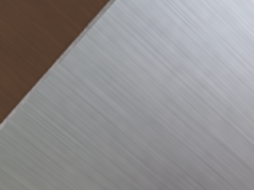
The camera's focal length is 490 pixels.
Q: distance between pixel (76, 45) and pixel (193, 4)? I need it in cm. Round it. Return JSON.

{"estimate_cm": 7}

What depth would a depth sensor at the camera report for pixel (193, 4)? I need it in cm. Round it. Return JSON.

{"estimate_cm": 26}

what depth is pixel (84, 149) at
I need it in cm. Round it. Return JSON.

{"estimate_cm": 29}

Estimate depth: pixel (139, 160). I need it in cm. Round it. Return JSON.

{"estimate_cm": 29}

Check whether the distance from the camera to pixel (77, 167) exceeds 17 centimetres. Return JSON.

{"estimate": true}

Tell me the distance from the viewpoint to pixel (73, 147). I need it in cm. Round it. Return JSON.

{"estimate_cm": 29}

Is pixel (76, 45) nearer than 10 centimetres to the camera or not? Return JSON.

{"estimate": false}

Next, the distance between pixel (214, 95) and pixel (73, 147). I need it in cm. Round it. Return JSON.

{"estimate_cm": 9}

